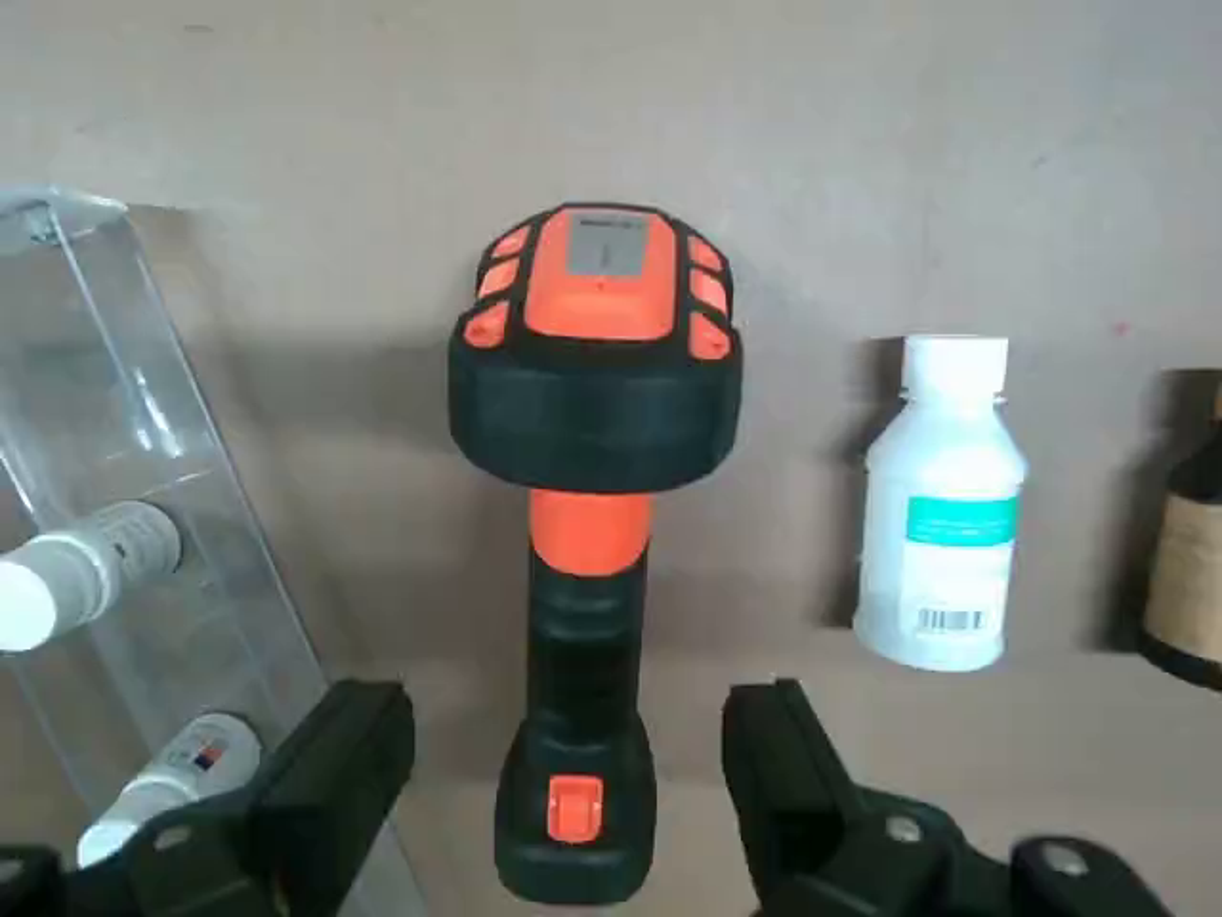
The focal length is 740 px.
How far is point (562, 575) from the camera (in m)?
0.183
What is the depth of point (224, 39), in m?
0.222
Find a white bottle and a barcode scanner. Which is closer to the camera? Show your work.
White bottle: pixel (936, 505), depth ≈ 21.3 cm
Barcode scanner: pixel (594, 461), depth ≈ 15.7 cm
Compare the depths: 15.7 < 21.3
Answer: barcode scanner
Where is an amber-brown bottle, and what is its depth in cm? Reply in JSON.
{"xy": [1194, 554], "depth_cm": 22.9}
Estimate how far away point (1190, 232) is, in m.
0.233
